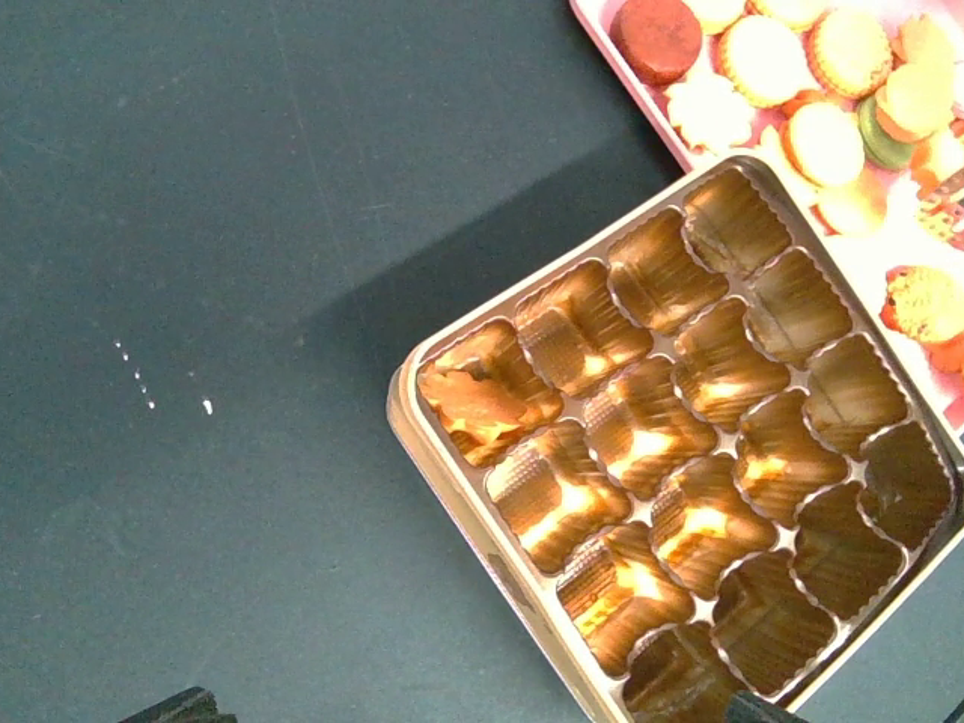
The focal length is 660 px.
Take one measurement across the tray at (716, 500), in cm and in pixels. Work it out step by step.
Real size ≈ 17.9 cm
Edge pixels: (555, 261), (835, 669)
Size in pixels = √((835 − 555)² + (669 − 261)²) = 495 px
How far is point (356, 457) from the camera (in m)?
0.263
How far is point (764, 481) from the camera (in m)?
0.287
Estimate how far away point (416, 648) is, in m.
0.257
